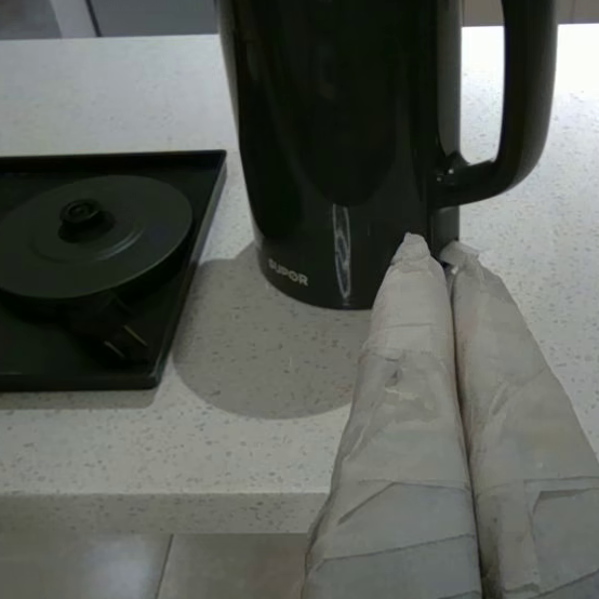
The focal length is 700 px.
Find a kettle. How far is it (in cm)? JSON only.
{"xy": [332, 103], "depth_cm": 33.8}
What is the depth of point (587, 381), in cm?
38.4
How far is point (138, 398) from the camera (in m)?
0.39
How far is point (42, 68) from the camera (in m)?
0.67
